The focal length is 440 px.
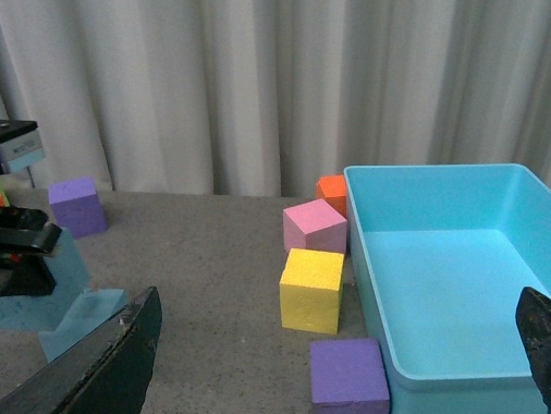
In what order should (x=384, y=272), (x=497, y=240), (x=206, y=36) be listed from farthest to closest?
(x=206, y=36) > (x=497, y=240) > (x=384, y=272)

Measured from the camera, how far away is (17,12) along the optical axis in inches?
22.67

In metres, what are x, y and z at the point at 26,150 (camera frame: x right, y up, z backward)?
(-0.171, 0.039, -0.304)

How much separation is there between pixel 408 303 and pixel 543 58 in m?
0.402

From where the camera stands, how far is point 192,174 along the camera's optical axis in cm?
70.8

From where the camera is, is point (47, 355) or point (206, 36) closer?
point (47, 355)

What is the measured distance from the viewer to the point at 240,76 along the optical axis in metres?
0.620

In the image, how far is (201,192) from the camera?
2.381 feet

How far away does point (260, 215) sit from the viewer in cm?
66.2

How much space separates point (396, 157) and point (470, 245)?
188 millimetres

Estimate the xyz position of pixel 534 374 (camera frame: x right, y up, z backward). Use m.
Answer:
(0.056, -0.036, -0.091)

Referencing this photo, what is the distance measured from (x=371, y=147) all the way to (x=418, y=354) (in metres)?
0.378

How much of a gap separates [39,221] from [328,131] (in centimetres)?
45.5

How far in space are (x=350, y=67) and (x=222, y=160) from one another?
254 millimetres

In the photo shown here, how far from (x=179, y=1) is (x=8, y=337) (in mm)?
450

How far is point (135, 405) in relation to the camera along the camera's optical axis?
0.089 m

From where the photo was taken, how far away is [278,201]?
696 mm

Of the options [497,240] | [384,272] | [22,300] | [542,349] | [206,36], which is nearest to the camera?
[542,349]

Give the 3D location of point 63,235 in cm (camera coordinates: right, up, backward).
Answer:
(-16.7, -2.3, -34.8)

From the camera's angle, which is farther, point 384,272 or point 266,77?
point 266,77

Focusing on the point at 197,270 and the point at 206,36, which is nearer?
the point at 197,270

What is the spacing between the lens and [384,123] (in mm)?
683

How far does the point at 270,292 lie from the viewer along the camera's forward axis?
51.0cm
